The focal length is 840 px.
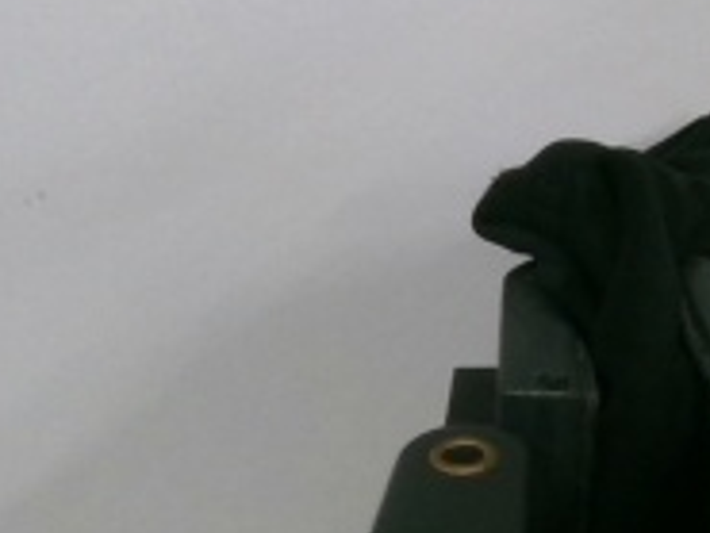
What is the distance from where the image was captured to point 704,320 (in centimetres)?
8.6

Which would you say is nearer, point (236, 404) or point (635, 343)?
point (635, 343)

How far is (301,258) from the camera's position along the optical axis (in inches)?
7.51

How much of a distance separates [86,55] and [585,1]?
0.13 meters

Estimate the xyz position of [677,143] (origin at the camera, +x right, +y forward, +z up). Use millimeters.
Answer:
(82, 202, 32)

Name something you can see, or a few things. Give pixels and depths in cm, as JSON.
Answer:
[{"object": "fabric", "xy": [619, 224], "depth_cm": 11.4}]

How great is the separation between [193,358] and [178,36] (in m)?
0.09

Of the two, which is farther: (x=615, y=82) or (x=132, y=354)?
(x=615, y=82)

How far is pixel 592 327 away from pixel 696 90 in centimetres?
15.0

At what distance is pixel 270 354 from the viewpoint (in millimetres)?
179

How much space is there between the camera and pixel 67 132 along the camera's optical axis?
21.2 cm

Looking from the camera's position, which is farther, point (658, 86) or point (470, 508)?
point (658, 86)

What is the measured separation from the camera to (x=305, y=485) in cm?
16.4

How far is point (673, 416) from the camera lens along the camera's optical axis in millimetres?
82

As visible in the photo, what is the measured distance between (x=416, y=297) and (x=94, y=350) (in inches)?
2.59

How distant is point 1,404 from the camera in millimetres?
176

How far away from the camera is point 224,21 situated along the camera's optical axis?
0.23m

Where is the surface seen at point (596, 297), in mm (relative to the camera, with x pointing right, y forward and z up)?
(30, 102, -4)
